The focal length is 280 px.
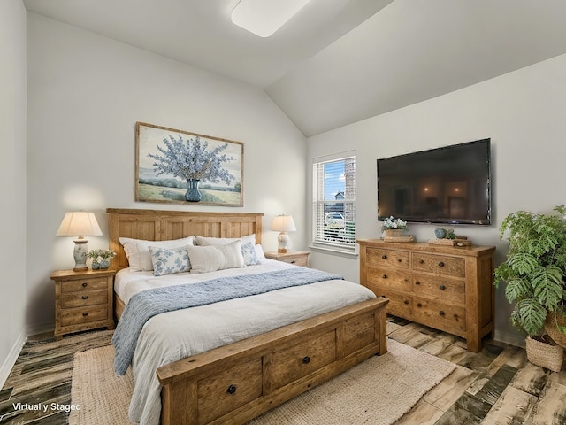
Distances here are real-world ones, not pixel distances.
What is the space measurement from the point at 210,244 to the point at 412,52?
3.06m

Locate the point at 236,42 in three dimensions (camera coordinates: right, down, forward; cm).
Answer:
(-53, -194, 323)

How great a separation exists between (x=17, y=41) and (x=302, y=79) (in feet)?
9.85

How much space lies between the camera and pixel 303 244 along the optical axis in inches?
194

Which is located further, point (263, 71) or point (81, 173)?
point (263, 71)

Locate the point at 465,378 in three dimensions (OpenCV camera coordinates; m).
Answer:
(1.36, 1.23, 2.09)

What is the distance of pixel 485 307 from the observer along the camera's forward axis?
264 centimetres

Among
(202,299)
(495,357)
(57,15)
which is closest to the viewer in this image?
(202,299)

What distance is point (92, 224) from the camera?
2.82 meters

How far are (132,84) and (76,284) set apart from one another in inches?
90.8

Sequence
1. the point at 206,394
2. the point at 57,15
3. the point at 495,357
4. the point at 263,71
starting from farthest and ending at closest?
1. the point at 263,71
2. the point at 57,15
3. the point at 495,357
4. the point at 206,394

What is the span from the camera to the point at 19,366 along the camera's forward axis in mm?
2193

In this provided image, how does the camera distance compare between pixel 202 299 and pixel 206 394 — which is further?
pixel 202 299

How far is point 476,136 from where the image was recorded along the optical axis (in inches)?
115

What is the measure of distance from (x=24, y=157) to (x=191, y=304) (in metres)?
2.32

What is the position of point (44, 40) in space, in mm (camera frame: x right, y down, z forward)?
(-2427, -1752, 2867)

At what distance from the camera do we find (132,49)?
3348 millimetres

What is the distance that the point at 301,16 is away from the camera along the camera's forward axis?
109 inches

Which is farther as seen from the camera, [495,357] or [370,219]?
[370,219]

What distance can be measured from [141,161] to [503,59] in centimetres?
391

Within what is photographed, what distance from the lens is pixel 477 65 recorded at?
275 centimetres

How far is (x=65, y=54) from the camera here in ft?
9.73

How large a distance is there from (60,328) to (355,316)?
107 inches
